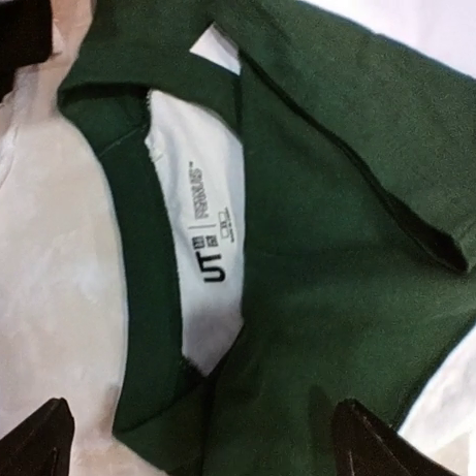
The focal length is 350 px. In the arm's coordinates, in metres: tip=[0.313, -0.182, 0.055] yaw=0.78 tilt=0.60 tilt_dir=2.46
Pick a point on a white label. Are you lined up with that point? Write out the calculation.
White label: at (195, 151)
Where the gripper would land, going straight down: (210, 385)
Offset right in the image ≈ -0.007 m
Offset up in the image ≈ 0.102 m
Image right, in the arm's axes = (cos(yaw), sin(yaw)) = (cos(0.78), sin(0.78)) = (0.711, 0.703)
Image up, in the arm's axes = (-sin(yaw), cos(yaw)) = (-0.703, 0.711)
Move = offset right × image right + offset up × image up = -0.007 × (0.711, 0.703) + 0.102 × (-0.703, 0.711) = (-0.077, 0.068) m
Goal = tip + move = (0.313, -0.182) + (-0.077, 0.068) = (0.236, -0.114) m
Distance to move = √((-0.077)² + 0.068²) = 0.103 m
Lined up (within 0.02 m)? 0.103 ≥ 0.02, so no
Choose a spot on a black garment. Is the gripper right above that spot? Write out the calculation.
Black garment: at (4, 39)
Where the gripper would land, going straight down: (210, 385)
Offset right in the image ≈ -0.089 m
Offset up in the image ≈ 0.146 m
Image right, in the arm's axes = (cos(yaw), sin(yaw)) = (cos(0.78), sin(0.78)) = (0.711, 0.703)
Image up, in the arm's axes = (-sin(yaw), cos(yaw)) = (-0.703, 0.711)
Move = offset right × image right + offset up × image up = -0.089 × (0.711, 0.703) + 0.146 × (-0.703, 0.711) = (-0.166, 0.041) m
Goal = tip + move = (0.313, -0.182) + (-0.166, 0.041) = (0.147, -0.141) m
Distance to move = √((-0.166)² + 0.041²) = 0.171 m
Lined up (within 0.02 m)? 0.171 ≥ 0.02, so no
